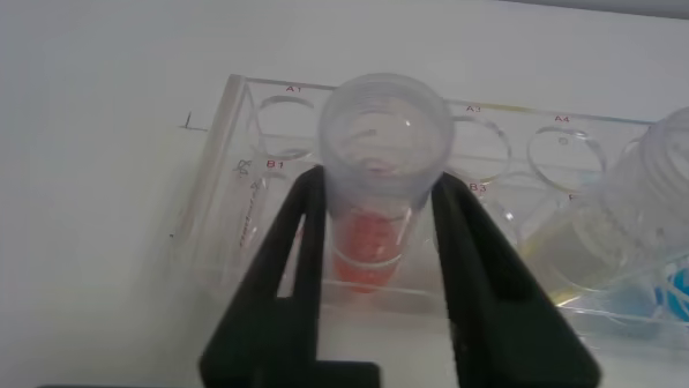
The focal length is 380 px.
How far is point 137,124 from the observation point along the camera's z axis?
0.748 ft

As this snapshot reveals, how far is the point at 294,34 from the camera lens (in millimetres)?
268

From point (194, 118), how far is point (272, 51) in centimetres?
7.3

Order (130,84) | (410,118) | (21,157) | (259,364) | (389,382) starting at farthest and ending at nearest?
(130,84) → (21,157) → (389,382) → (410,118) → (259,364)

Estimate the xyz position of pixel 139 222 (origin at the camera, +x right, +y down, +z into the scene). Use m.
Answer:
(-0.109, 0.015, 0.198)

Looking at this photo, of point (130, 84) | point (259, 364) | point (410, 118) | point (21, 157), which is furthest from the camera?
point (130, 84)

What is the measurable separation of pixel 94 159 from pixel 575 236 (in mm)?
242

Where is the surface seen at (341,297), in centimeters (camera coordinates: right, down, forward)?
(-0.2, 5.1, 18.3)

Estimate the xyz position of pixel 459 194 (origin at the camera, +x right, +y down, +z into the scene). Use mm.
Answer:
(33, 0, 105)

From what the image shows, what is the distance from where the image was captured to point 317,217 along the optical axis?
10.5 centimetres

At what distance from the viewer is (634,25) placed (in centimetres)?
28.5

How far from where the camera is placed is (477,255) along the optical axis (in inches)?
3.48

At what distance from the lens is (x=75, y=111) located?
0.759 ft

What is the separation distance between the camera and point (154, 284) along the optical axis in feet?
0.603

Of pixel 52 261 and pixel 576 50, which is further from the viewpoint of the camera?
pixel 576 50

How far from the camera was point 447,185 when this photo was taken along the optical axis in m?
0.109

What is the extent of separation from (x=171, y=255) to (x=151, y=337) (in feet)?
0.130

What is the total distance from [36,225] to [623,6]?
1.393 ft

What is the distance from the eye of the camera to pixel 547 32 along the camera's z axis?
27.9cm

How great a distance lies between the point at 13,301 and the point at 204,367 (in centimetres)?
17.6

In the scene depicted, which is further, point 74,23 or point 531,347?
point 74,23

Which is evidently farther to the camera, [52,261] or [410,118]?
[52,261]
